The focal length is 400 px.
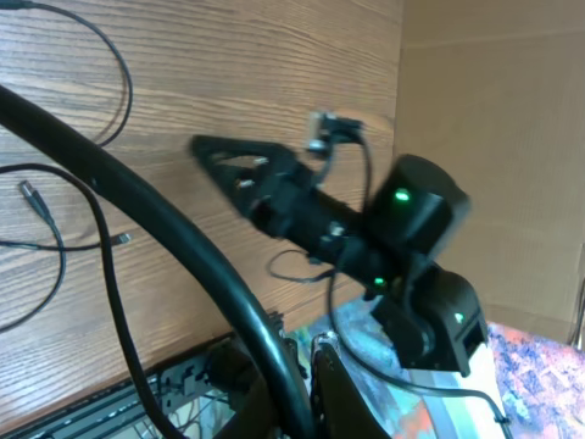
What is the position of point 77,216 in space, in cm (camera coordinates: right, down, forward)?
(-23.9, -0.3, 45.0)

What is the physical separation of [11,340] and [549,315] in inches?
35.57

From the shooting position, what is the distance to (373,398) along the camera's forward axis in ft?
3.737

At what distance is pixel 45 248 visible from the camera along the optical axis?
0.431m

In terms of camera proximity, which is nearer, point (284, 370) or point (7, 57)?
point (284, 370)

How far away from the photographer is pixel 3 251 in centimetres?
40.3

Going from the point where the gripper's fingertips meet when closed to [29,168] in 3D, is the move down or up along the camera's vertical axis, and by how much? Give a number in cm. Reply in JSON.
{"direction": "up", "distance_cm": 8.5}

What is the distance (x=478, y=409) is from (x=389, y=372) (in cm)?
80.9

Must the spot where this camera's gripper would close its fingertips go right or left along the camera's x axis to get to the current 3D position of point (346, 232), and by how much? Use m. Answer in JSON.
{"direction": "right", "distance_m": 0.044}

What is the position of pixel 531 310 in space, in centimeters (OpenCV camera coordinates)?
(50.7, 19.2, 80.9)

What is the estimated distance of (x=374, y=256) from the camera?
1.143 feet

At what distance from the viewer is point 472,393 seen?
0.324m

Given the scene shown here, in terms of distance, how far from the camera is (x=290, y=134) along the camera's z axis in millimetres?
685

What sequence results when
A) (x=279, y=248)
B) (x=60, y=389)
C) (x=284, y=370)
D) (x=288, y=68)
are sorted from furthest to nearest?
1. (x=279, y=248)
2. (x=288, y=68)
3. (x=60, y=389)
4. (x=284, y=370)

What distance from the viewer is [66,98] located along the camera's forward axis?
42.2cm

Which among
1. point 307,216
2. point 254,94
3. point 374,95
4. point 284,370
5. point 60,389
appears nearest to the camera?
point 284,370

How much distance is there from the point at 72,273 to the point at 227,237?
220 mm

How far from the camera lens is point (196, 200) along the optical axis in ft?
1.853

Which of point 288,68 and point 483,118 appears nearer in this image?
point 288,68

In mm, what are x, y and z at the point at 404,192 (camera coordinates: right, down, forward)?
(90, -22, 316)

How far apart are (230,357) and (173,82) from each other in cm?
37.7

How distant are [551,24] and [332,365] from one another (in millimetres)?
895

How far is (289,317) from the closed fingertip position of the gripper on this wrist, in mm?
686

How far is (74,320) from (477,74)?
84.5 cm

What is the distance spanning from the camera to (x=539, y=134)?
0.758 metres

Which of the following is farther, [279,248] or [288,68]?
[279,248]

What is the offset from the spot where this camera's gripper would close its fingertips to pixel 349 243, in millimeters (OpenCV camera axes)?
(47, -13, 253)
